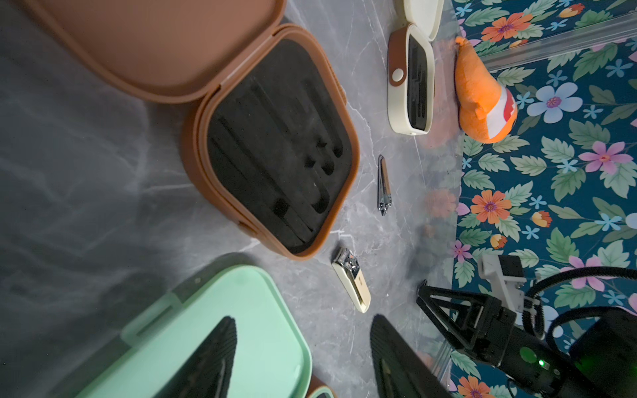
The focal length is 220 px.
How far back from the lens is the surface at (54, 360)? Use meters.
Around 0.078 m.
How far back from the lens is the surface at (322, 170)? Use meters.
Around 0.156 m.
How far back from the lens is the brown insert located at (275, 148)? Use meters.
Around 0.125 m.
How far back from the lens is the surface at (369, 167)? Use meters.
Around 0.232 m.
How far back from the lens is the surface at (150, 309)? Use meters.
Around 0.098 m.
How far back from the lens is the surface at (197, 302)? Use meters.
Around 0.111 m.
